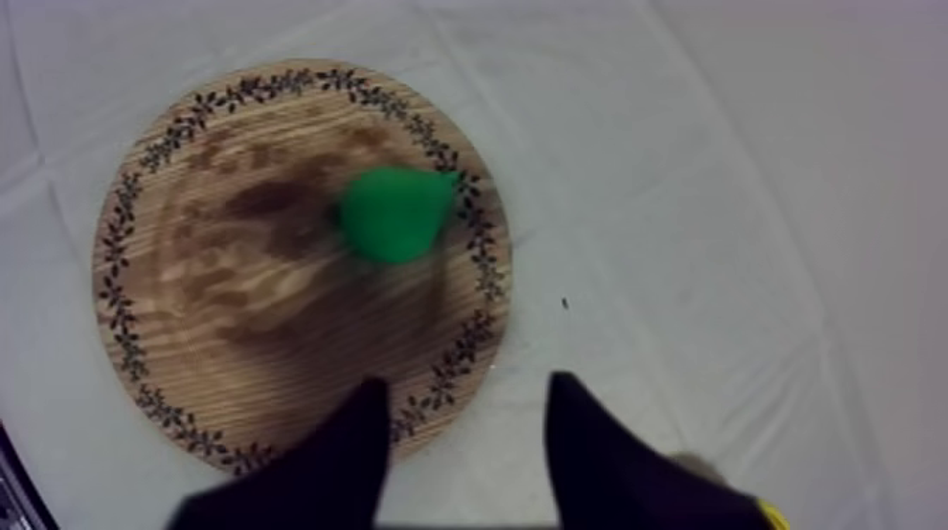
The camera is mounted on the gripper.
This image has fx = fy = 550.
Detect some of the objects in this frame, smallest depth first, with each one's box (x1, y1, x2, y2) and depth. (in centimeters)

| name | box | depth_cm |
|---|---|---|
| green object | [340, 168, 457, 264] | 32.7 |
| round wooden board | [93, 59, 511, 474] | 34.6 |

